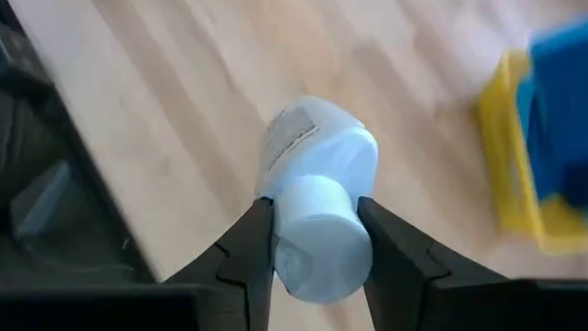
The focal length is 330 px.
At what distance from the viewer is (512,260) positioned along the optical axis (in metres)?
0.294

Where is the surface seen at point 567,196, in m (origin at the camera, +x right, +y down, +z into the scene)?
(0.235, 0.027, 0.288)

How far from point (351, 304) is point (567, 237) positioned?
167 mm

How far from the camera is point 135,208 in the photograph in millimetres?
281

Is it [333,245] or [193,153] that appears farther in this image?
[193,153]

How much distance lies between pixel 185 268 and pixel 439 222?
277 mm

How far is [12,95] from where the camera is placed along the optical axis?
0.834 feet

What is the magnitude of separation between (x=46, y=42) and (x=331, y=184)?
1.092 ft

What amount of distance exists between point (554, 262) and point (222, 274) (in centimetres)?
34.4

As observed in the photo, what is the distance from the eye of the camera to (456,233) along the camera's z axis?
296 mm

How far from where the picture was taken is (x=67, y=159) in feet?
0.928

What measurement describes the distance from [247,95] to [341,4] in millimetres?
133

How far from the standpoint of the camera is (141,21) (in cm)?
31.2

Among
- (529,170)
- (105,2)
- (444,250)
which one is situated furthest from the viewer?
(105,2)

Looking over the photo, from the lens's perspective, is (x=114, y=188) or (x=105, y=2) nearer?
(x=114, y=188)

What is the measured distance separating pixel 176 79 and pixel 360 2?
0.195 metres

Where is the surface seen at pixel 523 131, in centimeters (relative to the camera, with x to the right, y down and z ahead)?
(18.2, -2.7, 26.6)

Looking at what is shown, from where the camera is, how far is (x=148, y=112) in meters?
0.296

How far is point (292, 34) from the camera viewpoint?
320mm

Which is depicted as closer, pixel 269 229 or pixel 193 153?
pixel 269 229

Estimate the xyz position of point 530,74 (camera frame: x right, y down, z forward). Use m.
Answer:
(0.188, -0.072, 0.266)

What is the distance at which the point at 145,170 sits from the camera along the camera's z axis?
28.7 cm

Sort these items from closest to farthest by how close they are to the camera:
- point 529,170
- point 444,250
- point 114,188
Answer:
1. point 444,250
2. point 529,170
3. point 114,188
